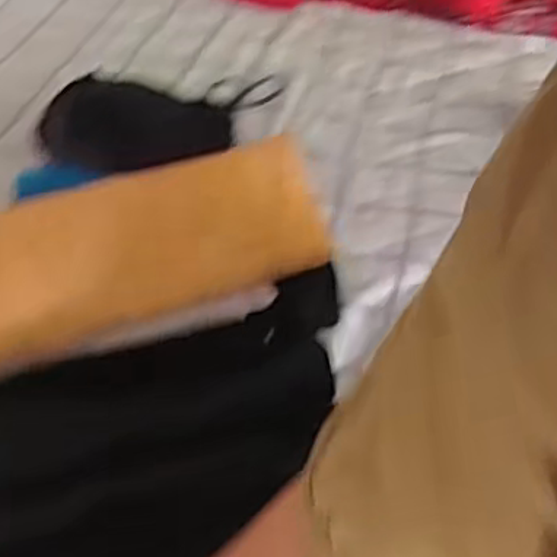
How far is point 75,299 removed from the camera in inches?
19.19

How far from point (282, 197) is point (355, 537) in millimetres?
312

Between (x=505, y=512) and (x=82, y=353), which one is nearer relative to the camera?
(x=505, y=512)

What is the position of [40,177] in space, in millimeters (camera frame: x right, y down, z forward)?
(-186, -79, 673)

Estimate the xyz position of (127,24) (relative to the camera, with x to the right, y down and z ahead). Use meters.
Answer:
(-0.178, -0.299, 1.002)

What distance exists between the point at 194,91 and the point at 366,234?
268 mm

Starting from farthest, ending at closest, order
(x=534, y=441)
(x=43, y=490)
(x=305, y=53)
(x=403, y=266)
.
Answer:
(x=305, y=53)
(x=403, y=266)
(x=43, y=490)
(x=534, y=441)

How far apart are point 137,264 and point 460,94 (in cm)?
57.4

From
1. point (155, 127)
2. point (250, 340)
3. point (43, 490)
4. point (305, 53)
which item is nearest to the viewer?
point (43, 490)

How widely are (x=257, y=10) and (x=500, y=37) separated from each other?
30.2 centimetres

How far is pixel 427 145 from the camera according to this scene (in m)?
0.88

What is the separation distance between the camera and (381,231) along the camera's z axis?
2.562 ft

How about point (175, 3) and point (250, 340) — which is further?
point (175, 3)

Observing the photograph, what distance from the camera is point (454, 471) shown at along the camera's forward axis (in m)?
0.22

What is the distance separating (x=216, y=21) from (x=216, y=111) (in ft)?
0.73

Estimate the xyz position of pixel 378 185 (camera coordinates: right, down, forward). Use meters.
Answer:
(0.096, -0.089, 0.831)

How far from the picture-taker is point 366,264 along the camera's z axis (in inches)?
29.38

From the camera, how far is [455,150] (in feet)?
2.86

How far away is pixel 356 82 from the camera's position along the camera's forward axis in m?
0.95

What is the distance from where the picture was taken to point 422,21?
1.07 meters

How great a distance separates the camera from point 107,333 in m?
0.50

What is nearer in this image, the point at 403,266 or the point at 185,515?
the point at 185,515

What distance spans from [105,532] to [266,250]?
179 millimetres
